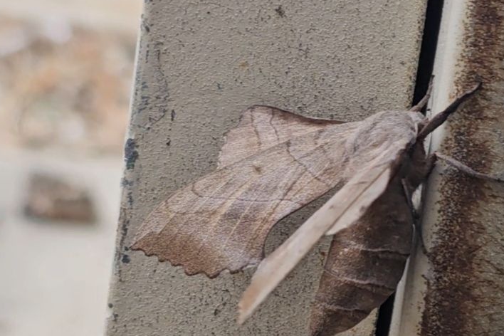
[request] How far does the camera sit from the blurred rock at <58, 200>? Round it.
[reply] Roughly 1.83 m.
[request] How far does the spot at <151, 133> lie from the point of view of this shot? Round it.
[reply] It's about 0.53 m away.
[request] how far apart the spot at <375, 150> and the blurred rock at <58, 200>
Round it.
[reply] Straight line: 1.40 m.
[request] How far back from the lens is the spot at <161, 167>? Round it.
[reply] The depth is 0.53 m.
